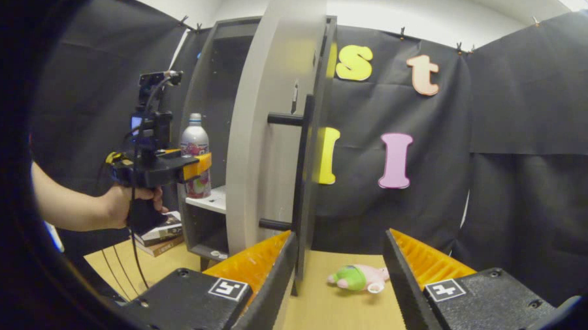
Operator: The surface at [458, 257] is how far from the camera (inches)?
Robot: 24.3 inches
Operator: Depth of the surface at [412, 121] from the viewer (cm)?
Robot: 72.4 centimetres
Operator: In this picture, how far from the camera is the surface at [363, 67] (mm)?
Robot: 777 millimetres
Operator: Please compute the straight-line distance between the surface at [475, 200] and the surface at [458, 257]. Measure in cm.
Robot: 30.6 centimetres
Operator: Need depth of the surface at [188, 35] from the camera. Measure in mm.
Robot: 965 millimetres
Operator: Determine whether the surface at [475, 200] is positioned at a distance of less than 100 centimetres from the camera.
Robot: yes
